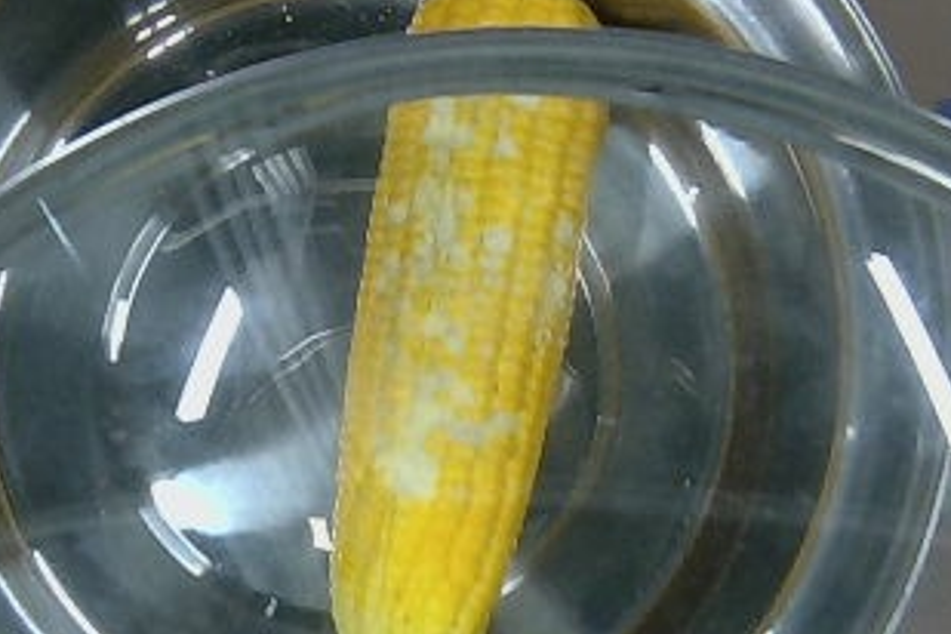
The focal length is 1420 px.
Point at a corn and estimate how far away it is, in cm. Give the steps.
Position in the image: (481, 180)
Edges: (345, 405), (539, 440)
Apparent span = sqrt((539 - 345)^2 + (440 - 405)^2) = 197 px
Actual span ≈ 4.6 cm
Distance = focal length * actual span / apparent span = 1420 * 4.6 / 197 = 33.2 cm
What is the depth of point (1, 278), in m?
0.196
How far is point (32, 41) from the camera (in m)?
0.296
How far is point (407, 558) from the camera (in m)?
0.325
